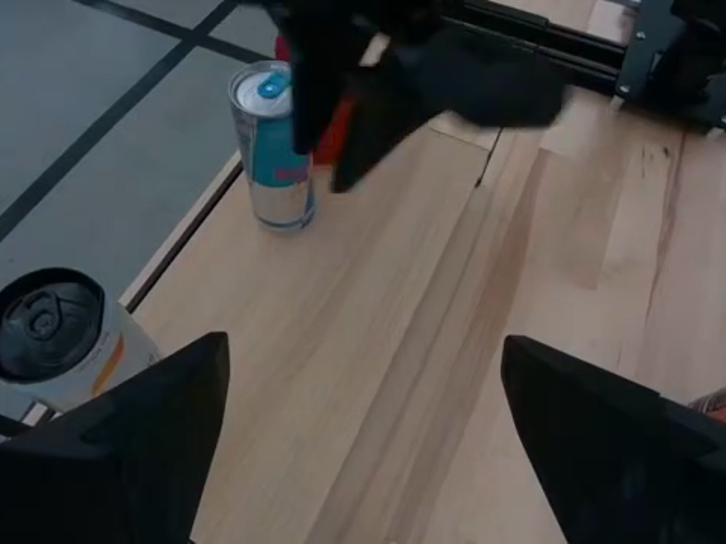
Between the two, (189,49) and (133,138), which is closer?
(133,138)

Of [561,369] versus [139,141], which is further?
[139,141]

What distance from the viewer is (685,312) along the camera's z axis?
0.46 m

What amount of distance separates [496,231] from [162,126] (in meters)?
1.48

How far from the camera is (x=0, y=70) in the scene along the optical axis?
174.3 centimetres

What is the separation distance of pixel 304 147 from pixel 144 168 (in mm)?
1455

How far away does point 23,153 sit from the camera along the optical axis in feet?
5.08

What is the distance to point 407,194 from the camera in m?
0.45

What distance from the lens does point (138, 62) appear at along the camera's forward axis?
179.5 cm

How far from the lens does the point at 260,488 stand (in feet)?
1.04

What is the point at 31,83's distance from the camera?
171.4 cm

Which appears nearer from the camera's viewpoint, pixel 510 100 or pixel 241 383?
pixel 510 100

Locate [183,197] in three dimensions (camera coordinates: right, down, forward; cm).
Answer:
(-55.5, -23.2, 148.5)

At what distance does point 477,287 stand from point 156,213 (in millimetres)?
1251

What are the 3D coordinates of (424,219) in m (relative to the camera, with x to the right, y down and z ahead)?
(0.053, -0.045, 0.432)

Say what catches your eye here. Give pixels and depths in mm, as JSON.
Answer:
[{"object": "white can", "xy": [46, 324], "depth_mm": 202}, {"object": "teal can", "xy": [273, 151], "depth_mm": 330}]

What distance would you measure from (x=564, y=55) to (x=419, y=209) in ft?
1.09

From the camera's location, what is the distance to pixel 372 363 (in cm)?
36.5
